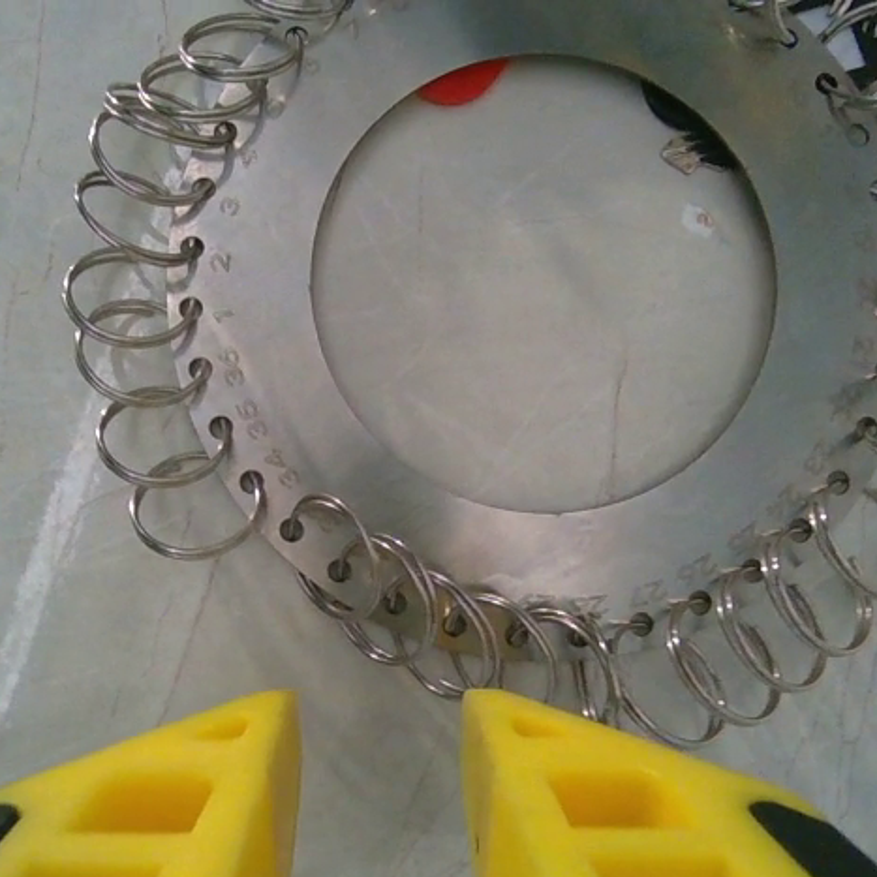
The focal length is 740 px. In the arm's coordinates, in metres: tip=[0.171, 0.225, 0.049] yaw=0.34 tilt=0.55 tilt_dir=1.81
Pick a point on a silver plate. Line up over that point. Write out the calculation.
Silver plate: pixel (637, 553)
Where the gripper would land: (365, 666)
Offset right in the image ≈ 0.051 m
Offset up in the image ≈ 0.020 m
Image right, in the arm's axes = (cos(yaw), sin(yaw)) = (cos(0.34), sin(0.34)) = (0.943, 0.333)
Image up, in the arm's axes = (-sin(yaw), cos(yaw)) = (-0.333, 0.943)
Move = offset right × image right + offset up × image up = 0.051 × (0.943, 0.333) + 0.020 × (-0.333, 0.943) = (0.041, 0.036) m
New position = tip + move = (0.171, 0.225) + (0.041, 0.036) = (0.212, 0.261) m
Distance to move = √(0.041² + 0.036²) = 0.055 m
Lined up before the move (within 0.02 m)? 0.055 ≥ 0.02, so no
